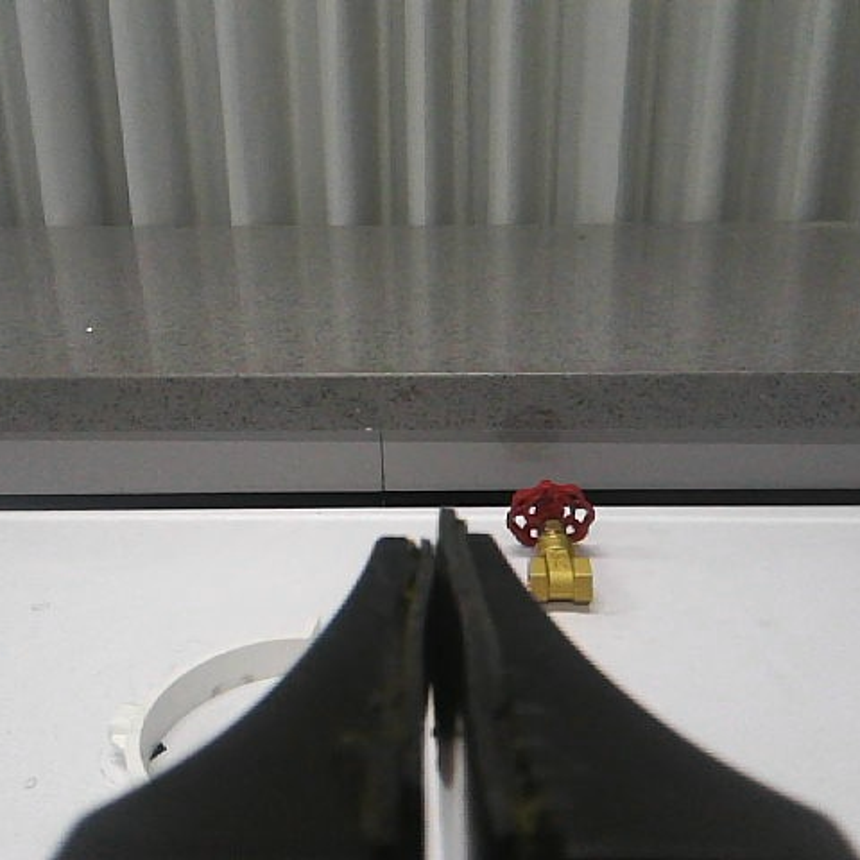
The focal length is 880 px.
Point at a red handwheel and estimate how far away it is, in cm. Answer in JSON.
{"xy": [543, 502], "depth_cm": 52.2}
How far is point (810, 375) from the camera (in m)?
0.545
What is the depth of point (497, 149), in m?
1.068
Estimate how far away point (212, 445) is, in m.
0.594
